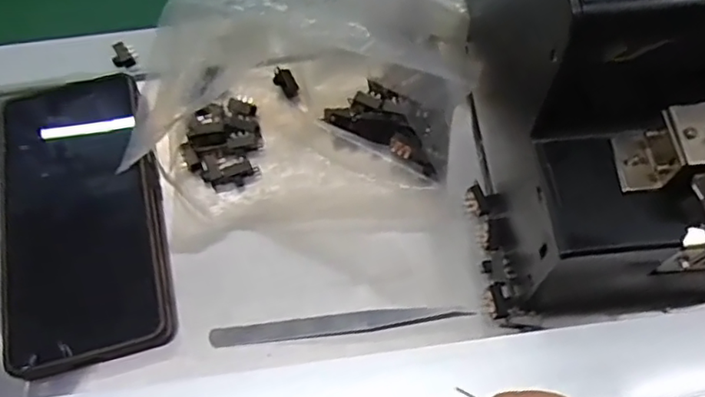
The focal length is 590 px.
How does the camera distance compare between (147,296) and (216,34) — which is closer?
(147,296)

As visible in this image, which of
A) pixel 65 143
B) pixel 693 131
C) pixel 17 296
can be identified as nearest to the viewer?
pixel 693 131

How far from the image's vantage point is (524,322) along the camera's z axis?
289mm

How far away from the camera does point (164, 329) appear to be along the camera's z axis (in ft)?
0.949

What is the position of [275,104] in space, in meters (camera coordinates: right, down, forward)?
(-0.046, -0.057, 0.355)

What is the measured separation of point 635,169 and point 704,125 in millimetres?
29

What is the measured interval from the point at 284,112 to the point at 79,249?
0.445 feet

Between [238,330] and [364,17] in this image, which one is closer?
[238,330]

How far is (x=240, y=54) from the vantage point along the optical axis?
13.99 inches

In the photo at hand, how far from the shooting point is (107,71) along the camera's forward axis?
384 millimetres

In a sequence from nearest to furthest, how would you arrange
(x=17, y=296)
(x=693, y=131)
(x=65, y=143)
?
(x=693, y=131), (x=17, y=296), (x=65, y=143)

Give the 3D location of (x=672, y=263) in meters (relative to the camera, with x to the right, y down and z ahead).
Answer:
(0.133, 0.027, 0.242)

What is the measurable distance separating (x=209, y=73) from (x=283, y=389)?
188mm

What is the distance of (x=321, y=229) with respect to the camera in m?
0.324

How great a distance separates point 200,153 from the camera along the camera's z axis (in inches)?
13.26

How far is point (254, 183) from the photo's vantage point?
33.9 centimetres

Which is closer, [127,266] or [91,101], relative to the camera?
[127,266]

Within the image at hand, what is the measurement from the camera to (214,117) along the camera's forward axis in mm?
344

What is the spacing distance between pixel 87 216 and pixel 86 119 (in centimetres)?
7.0

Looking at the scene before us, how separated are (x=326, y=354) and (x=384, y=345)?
0.029 m

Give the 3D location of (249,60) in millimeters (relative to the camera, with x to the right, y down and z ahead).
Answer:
(-62, -83, 355)

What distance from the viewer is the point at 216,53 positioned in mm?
353

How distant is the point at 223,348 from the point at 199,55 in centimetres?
17.2
